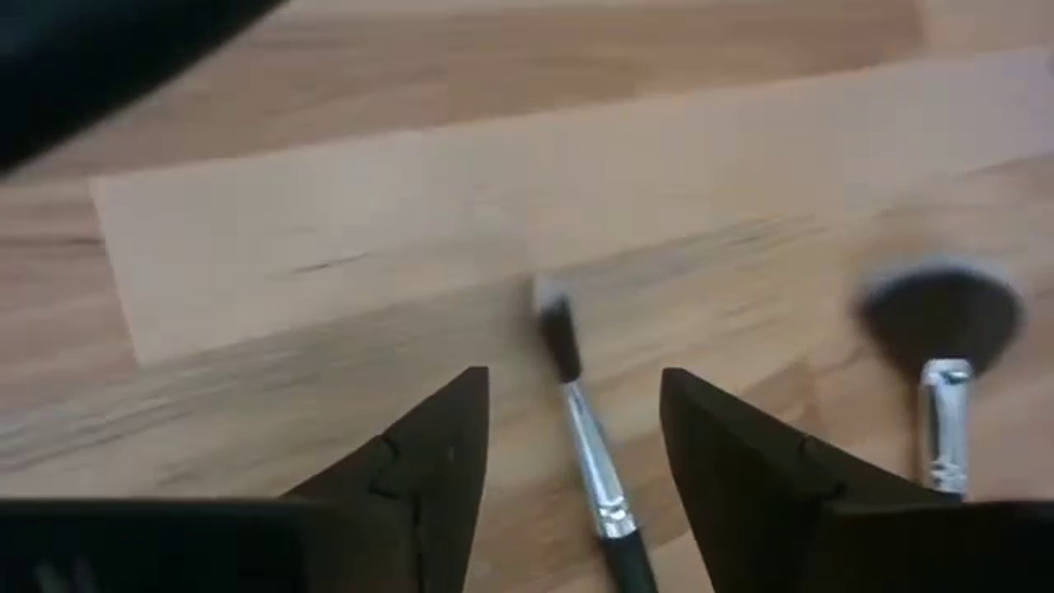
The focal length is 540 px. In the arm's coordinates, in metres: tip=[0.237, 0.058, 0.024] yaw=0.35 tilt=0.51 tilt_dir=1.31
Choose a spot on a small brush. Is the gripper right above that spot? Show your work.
Small brush: at (580, 432)
Spot straight below the gripper: (524, 380)
Offset right in the image ≈ 0.014 m
Offset up in the image ≈ -0.014 m
Image right, in the arm's axes = (cos(yaw), sin(yaw)) = (cos(0.35), sin(0.35)) = (0.939, 0.343)
Image up, in the arm's axes = (-sin(yaw), cos(yaw)) = (-0.343, 0.939)
Move = offset right * image right + offset up * image up = 0.014 * (0.939, 0.343) + (-0.014) * (-0.343, 0.939) = (0.018, -0.008) m
New position = tip + move = (0.237, 0.058) + (0.018, -0.008) = (0.255, 0.050) m
Length of the move = sqrt(0.018^2 + (-0.008)^2) = 0.01970 m
Lined up (within 0.02 m)? 0.01970 < 0.02, so yes
